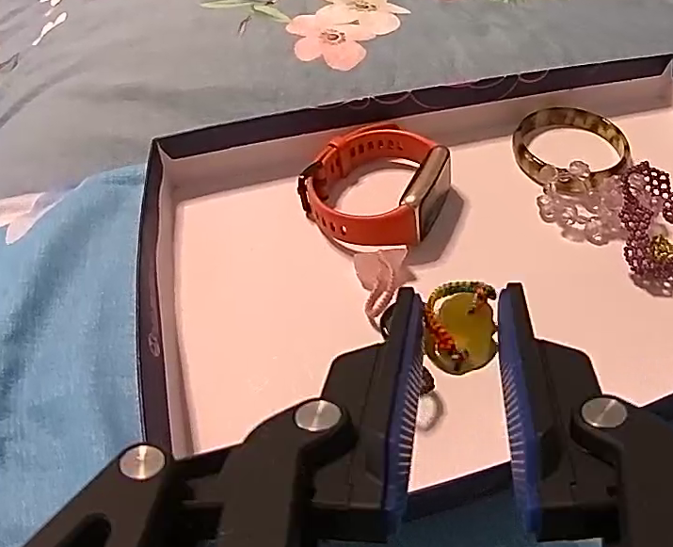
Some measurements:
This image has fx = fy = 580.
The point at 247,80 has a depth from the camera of 45.2 cm.
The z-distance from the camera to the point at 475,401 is 19.9 cm.
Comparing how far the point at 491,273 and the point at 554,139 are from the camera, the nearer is the point at 491,273.
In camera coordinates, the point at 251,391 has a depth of 21.1 cm.
